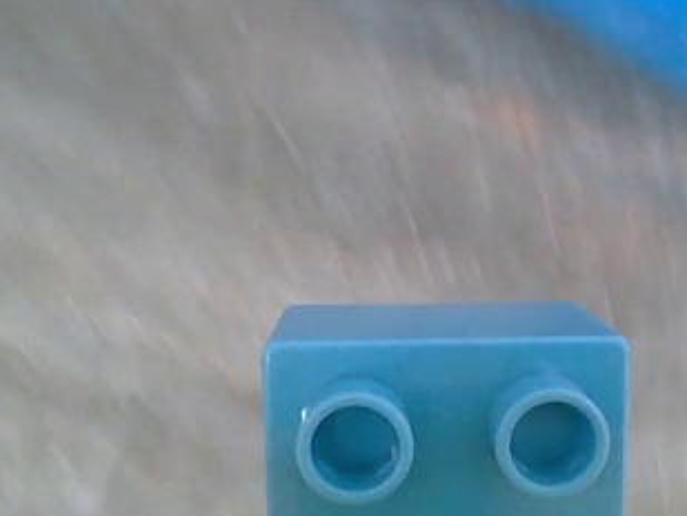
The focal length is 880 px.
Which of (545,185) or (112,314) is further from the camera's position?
(545,185)

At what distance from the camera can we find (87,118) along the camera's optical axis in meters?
0.240

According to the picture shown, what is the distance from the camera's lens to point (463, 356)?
2.82 inches

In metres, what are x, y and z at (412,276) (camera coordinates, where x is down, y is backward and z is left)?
(0.005, -0.249, -0.020)

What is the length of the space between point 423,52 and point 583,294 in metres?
0.087

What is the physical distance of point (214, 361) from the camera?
235 millimetres

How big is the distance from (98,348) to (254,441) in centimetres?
4.7

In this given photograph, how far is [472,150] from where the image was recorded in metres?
0.260

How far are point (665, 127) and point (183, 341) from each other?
164 mm

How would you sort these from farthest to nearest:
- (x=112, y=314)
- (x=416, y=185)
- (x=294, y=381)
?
(x=416, y=185) > (x=112, y=314) > (x=294, y=381)

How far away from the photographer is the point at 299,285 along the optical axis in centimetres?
24.3

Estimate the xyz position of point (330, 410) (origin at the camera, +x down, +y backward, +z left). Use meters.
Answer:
(0.012, -0.069, 0.001)

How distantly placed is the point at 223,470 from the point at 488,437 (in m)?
0.170

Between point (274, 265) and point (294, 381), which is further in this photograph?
point (274, 265)

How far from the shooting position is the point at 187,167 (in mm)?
243

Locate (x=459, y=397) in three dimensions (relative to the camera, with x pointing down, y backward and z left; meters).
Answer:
(0.012, -0.072, -0.010)

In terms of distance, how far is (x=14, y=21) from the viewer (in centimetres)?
24.1

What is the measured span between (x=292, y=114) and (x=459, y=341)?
0.613 feet

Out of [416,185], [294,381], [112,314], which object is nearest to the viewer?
[294,381]

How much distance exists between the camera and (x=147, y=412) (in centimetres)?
23.0

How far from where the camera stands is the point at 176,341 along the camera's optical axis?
0.235 metres

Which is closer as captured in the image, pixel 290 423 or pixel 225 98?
pixel 290 423

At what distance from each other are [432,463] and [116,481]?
6.73 inches
